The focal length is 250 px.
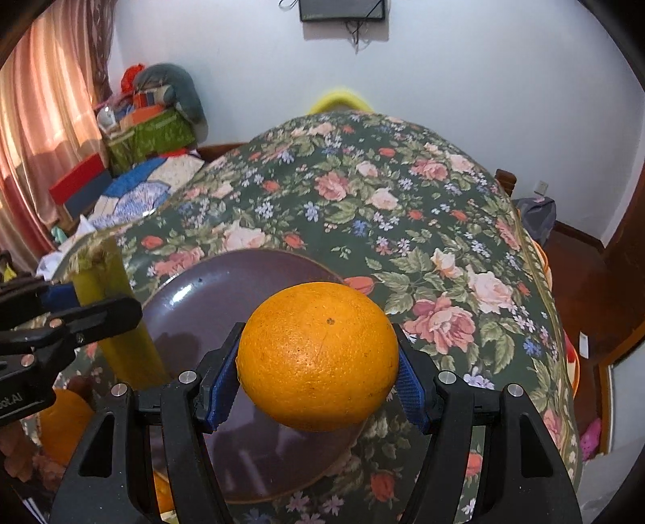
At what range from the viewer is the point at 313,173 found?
32.7cm

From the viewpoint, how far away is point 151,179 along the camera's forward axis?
0.737 metres

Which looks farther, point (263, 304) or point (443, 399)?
point (263, 304)

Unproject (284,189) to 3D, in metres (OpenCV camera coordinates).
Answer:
(-0.040, -0.103, 0.319)

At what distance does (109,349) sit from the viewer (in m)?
0.096

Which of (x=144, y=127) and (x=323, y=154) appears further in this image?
(x=144, y=127)

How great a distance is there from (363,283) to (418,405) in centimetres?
14.8

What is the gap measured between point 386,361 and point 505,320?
17.1cm

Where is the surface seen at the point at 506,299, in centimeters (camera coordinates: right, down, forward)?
(18.5, 3.1, 18.8)

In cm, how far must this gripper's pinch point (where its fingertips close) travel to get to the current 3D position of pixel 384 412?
6.7

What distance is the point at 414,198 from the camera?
0.298 metres

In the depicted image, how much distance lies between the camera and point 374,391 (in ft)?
0.242

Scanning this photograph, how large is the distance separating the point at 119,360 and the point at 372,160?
387mm

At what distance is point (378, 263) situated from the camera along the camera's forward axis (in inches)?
8.92

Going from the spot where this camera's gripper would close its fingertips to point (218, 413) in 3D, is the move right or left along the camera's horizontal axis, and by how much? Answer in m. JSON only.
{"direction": "left", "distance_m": 0.032}

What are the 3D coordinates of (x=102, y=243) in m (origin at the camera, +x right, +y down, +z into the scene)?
(-0.100, -0.011, 0.085)

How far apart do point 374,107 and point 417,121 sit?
0.753 feet

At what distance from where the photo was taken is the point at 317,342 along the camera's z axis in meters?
0.076

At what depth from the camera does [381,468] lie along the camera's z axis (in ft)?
0.353

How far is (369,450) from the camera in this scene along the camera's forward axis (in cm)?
11.5

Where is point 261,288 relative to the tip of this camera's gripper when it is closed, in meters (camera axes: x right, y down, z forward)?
(-0.044, -0.020, 0.065)

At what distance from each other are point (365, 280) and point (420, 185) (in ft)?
0.638

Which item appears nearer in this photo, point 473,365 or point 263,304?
point 263,304

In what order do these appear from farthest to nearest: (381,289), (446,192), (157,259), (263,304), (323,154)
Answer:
(323,154)
(446,192)
(157,259)
(381,289)
(263,304)

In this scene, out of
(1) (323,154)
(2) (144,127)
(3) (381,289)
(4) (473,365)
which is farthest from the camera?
(2) (144,127)

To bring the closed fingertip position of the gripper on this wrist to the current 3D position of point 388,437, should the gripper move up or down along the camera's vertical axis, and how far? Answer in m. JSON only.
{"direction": "down", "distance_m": 0.066}

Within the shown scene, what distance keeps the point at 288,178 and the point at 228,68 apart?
1.296m
